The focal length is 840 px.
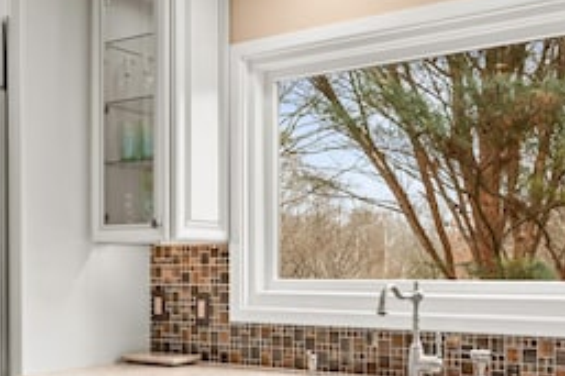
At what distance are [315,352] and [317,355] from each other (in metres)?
0.01

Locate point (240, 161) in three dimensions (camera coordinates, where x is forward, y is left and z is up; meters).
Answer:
(3.31, 0.16, 0.10)

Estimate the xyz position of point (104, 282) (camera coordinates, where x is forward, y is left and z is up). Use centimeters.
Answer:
(337, 70, -38)

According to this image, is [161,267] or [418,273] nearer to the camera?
[418,273]

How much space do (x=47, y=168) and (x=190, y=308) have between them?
0.78 metres

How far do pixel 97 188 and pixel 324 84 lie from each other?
37.6 inches

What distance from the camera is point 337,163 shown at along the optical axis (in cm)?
323

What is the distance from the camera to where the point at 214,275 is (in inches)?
132

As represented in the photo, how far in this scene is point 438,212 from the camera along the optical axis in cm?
297

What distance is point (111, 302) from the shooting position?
3386mm

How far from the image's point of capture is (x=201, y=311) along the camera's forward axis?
3.37 metres

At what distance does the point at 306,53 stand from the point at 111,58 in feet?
2.51

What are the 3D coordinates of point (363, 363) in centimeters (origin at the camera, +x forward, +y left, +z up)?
(290, -29, -62)

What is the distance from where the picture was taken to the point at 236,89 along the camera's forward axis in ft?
11.0

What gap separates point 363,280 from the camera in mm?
3074

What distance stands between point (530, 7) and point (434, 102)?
482 millimetres

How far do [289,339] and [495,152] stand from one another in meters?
1.01

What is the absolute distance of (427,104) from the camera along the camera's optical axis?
119 inches

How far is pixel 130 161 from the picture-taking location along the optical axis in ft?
10.7
